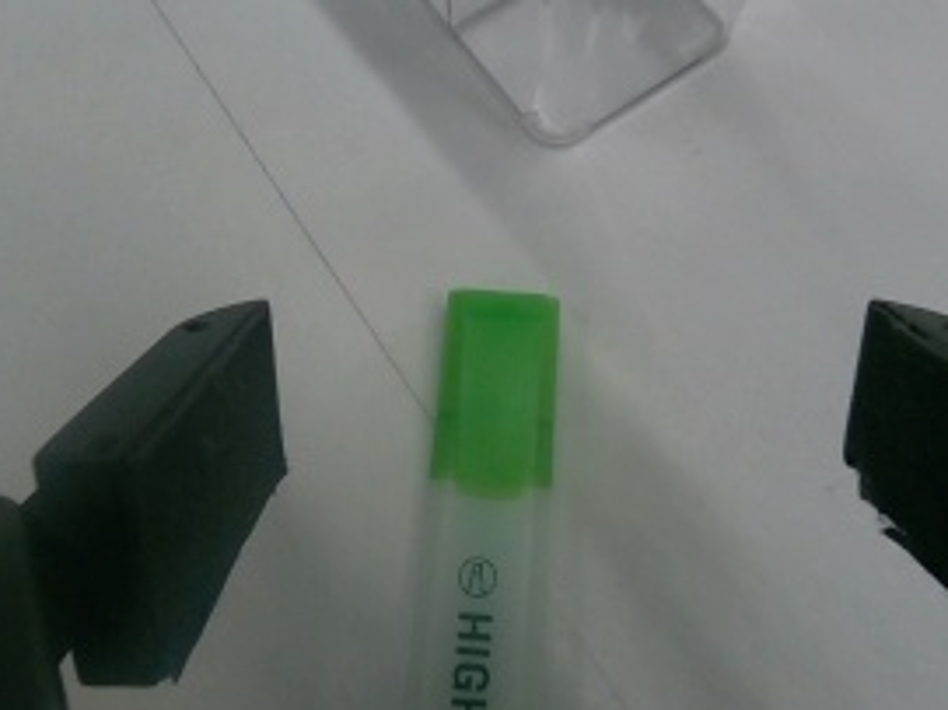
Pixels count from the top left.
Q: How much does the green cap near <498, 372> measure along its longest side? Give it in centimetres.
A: 4.0 centimetres.
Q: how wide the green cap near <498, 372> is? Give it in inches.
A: 0.9 inches.
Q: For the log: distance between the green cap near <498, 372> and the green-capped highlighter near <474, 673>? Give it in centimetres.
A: 5.5 centimetres.
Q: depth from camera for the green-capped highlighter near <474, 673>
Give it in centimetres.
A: 13.4 centimetres.
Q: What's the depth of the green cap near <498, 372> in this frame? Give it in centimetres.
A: 15.1 centimetres.
